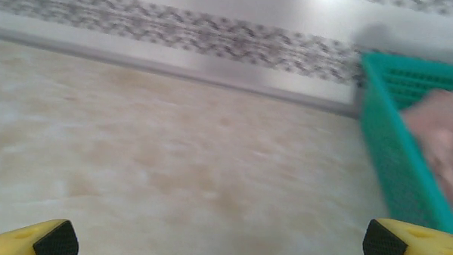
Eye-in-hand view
If the wrist turned the camera toward the basket at (398, 81), would it be turning right or left?
right
To get the basket at (398, 81) more centred, should the arm rotate the camera a bit right?
yes
